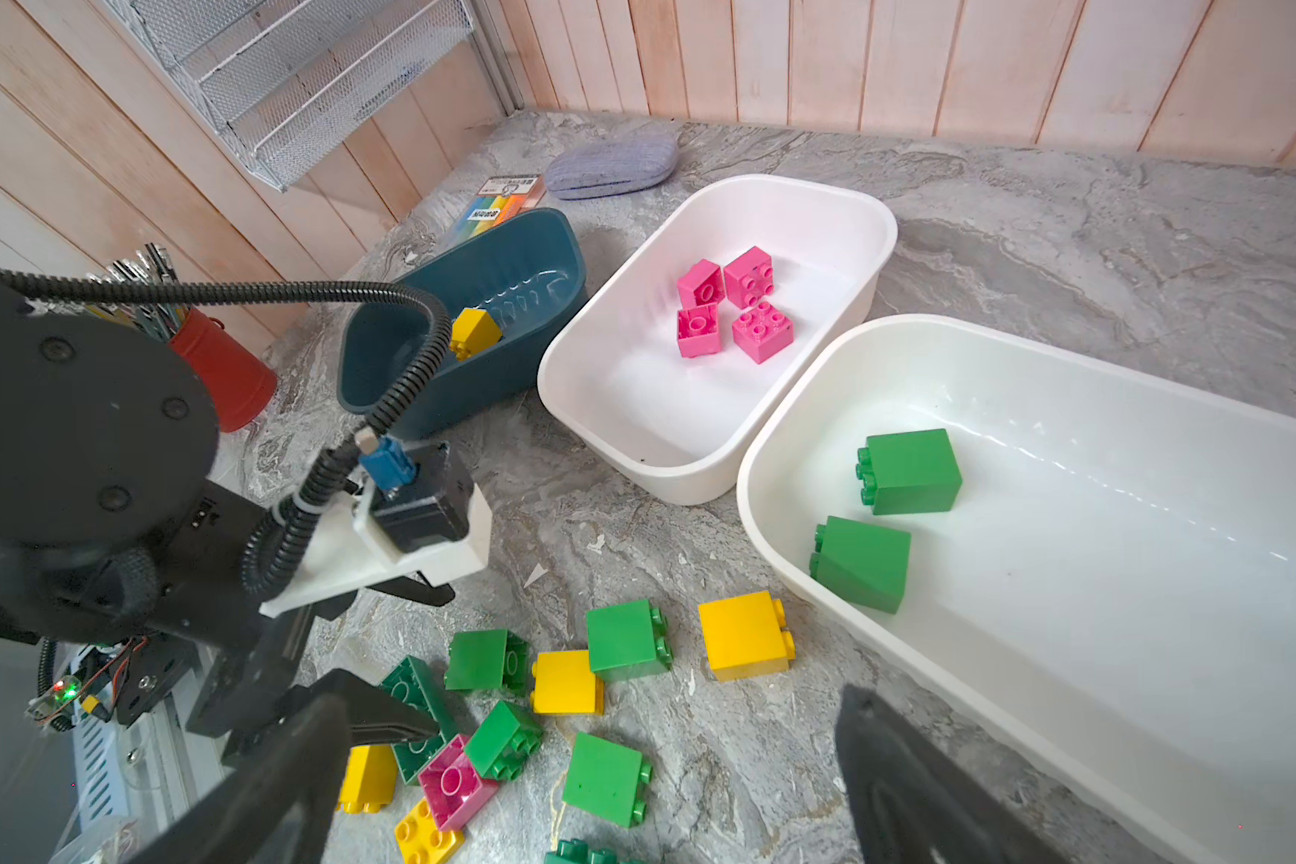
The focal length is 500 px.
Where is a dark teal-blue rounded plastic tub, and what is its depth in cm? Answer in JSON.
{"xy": [523, 255], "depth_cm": 51.0}
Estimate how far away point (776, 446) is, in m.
0.28
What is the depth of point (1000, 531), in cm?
26.3
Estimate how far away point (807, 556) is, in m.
0.29
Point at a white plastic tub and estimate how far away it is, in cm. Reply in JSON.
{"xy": [987, 348], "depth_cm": 25.9}
